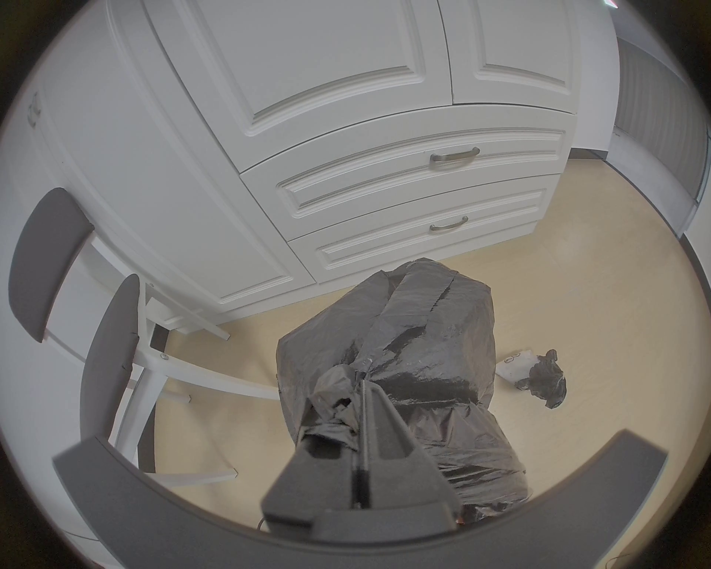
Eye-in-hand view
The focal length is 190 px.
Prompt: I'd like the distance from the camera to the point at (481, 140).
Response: Approximately 280 mm

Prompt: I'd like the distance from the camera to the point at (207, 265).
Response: Approximately 432 mm

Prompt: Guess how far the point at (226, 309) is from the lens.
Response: Approximately 609 mm

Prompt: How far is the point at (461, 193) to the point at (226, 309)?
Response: Approximately 808 mm

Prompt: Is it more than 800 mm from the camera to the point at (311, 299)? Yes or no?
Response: No

